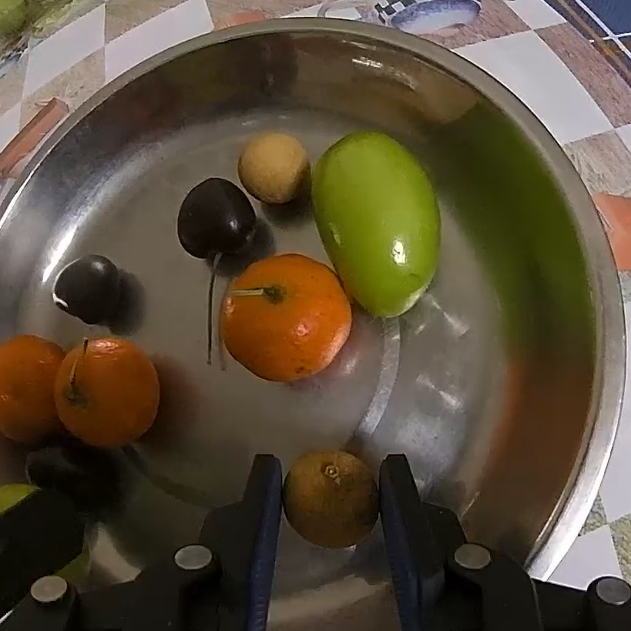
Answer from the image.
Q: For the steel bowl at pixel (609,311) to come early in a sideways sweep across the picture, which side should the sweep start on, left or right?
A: Right.
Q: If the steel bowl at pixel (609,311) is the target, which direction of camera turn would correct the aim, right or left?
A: Right.
